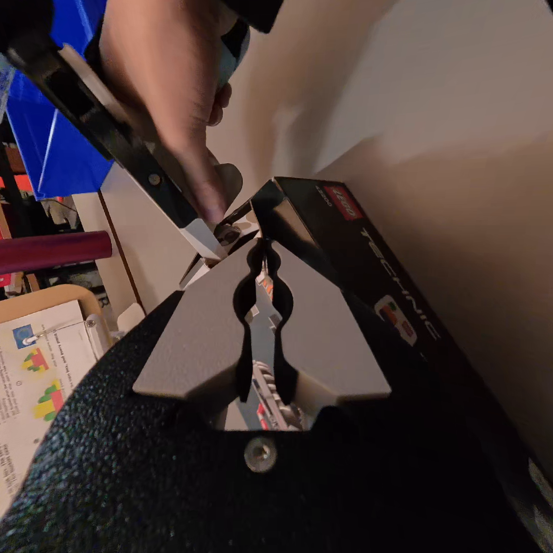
Query: Roughly how far is pixel (x=483, y=57) from pixel (x=78, y=159) in the actual scene (m)?
Result: about 0.508 metres
Query: What's the z-distance of pixel (x=431, y=352) from the camera (m)?
Result: about 0.154 metres
Query: Give me the depth of pixel (x=415, y=322). Report lengths in m.
Result: about 0.160 metres
Query: Q: distance between pixel (x=8, y=193) and pixel (x=15, y=350) (m)?
Result: about 1.709 metres
